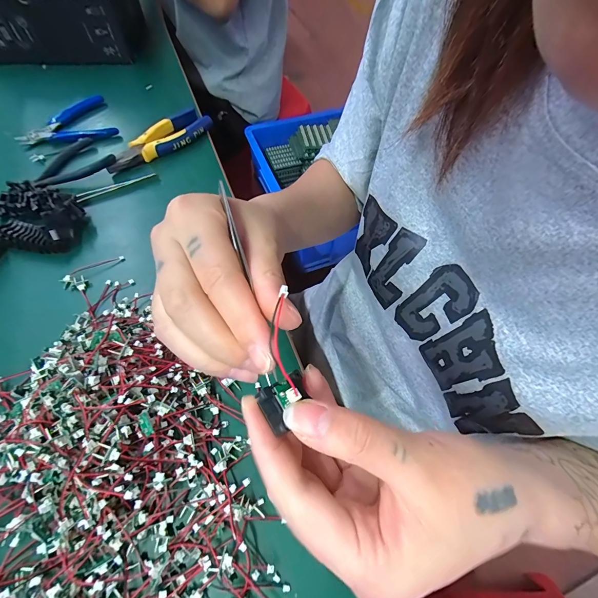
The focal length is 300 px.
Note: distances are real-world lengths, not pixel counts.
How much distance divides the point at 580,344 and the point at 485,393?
6.8 centimetres

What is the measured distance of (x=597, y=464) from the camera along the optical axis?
0.204m

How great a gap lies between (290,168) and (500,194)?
0.713 m

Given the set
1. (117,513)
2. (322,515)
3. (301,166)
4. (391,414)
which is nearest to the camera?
(322,515)

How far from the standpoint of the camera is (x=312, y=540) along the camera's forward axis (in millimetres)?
113

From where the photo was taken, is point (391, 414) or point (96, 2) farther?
point (96, 2)

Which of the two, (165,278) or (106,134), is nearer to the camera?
(165,278)

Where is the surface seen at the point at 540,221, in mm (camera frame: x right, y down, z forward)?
(121, -39, 151)

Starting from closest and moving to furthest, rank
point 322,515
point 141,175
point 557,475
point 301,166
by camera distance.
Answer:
point 322,515
point 557,475
point 141,175
point 301,166

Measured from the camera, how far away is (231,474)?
23.8 cm

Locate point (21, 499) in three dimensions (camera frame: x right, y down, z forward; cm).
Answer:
(-19.7, 14.2, 21.5)

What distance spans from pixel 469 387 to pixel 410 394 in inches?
3.49

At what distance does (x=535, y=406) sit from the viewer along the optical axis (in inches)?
7.17

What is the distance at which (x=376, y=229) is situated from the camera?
253 millimetres

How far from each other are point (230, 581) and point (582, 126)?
0.318m

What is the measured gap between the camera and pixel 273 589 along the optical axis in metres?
0.205

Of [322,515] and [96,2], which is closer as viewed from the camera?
[322,515]

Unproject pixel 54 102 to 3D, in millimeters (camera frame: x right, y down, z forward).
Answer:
(-403, -323, 499)

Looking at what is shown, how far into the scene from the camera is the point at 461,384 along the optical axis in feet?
0.759

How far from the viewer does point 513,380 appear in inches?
7.58

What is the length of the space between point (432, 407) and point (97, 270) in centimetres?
36.8

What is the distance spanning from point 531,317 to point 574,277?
3.8 centimetres

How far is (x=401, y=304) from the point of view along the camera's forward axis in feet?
0.871
